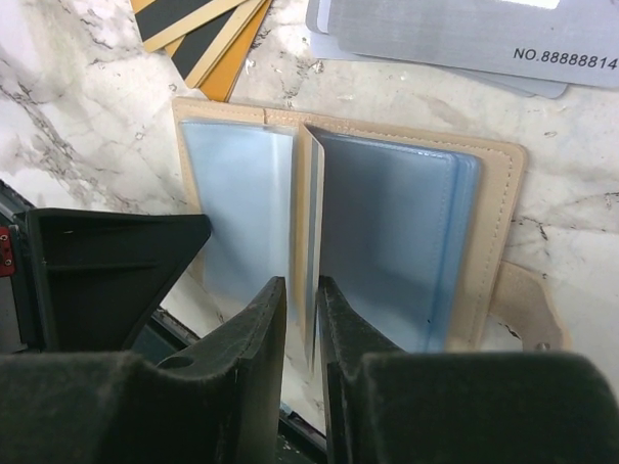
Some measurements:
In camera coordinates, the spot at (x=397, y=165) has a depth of 0.141 meters.
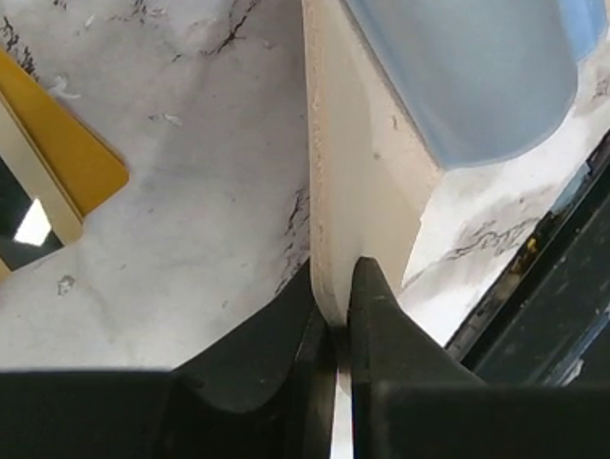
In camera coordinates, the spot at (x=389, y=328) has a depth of 0.097 meters.
